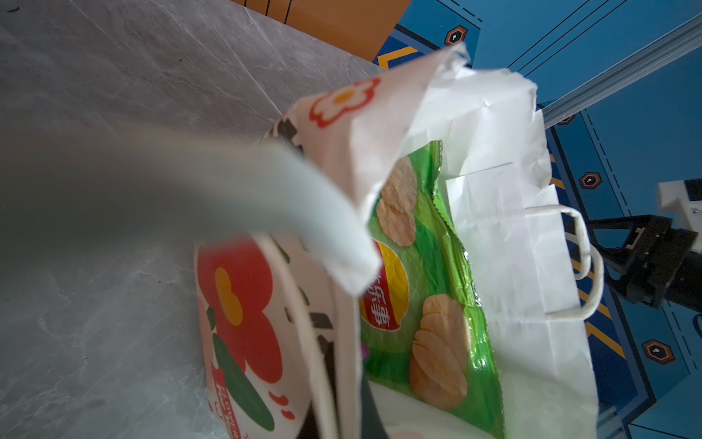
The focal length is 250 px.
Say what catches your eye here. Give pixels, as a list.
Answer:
- green chips bag (425, 289)

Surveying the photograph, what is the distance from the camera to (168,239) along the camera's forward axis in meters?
0.278

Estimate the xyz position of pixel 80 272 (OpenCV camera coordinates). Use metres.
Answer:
(-0.257, 0.052, 0.241)

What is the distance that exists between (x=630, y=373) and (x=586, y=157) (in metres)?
0.509

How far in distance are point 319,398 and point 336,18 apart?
57.7cm

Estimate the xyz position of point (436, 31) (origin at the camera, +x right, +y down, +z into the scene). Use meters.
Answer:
(0.196, -0.361, 0.515)

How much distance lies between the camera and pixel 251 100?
382mm

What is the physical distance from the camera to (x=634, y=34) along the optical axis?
55.0 cm

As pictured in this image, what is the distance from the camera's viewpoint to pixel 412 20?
1.612 feet

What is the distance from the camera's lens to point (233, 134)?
353 millimetres

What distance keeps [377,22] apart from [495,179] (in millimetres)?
442

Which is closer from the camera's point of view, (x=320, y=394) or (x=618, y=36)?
(x=320, y=394)

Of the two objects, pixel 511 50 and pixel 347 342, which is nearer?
pixel 347 342

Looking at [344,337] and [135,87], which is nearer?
[344,337]

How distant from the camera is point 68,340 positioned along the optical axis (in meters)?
0.224

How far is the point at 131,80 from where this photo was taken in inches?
12.26

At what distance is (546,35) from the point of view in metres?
0.537

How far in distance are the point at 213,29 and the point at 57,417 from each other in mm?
473
